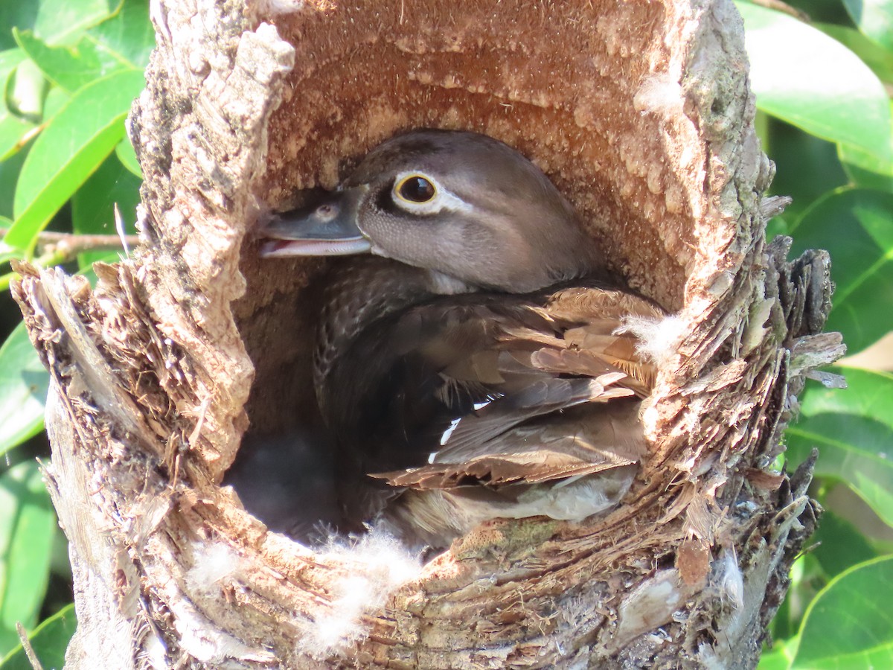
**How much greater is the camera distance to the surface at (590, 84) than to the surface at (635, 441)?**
6.5 centimetres.

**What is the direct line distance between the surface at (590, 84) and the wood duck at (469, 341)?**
9.5 centimetres.

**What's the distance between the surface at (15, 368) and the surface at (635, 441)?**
21.9 centimetres.

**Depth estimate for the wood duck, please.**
37.6 centimetres.

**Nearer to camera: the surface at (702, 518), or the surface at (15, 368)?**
The surface at (702, 518).

